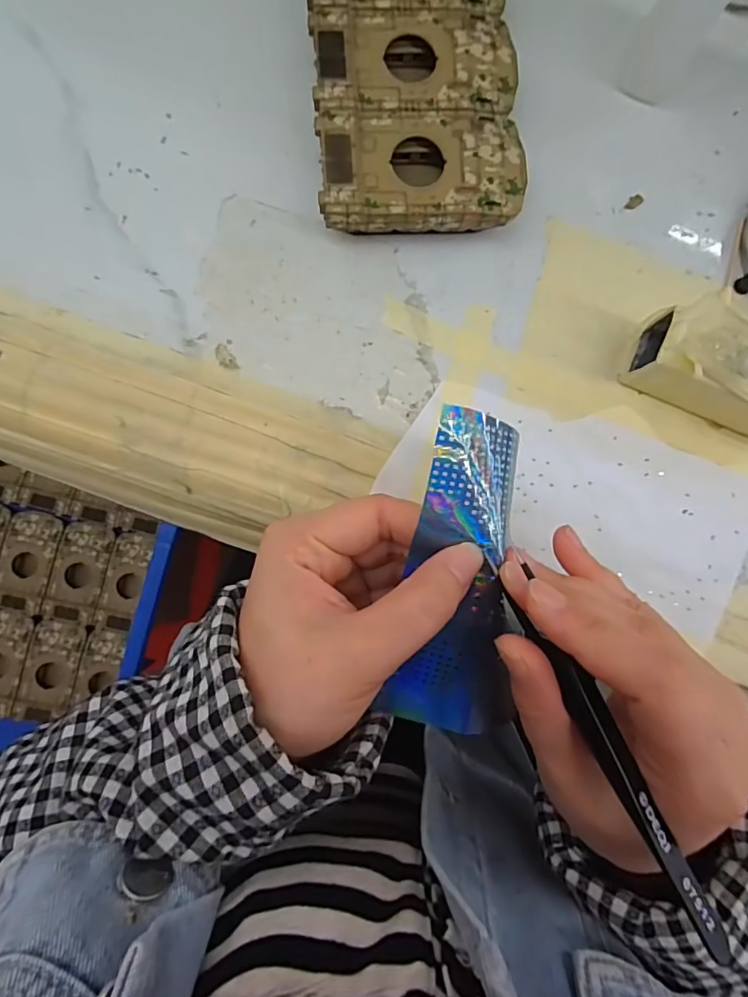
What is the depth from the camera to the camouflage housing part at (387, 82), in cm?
24.8
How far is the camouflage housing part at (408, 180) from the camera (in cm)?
24.4
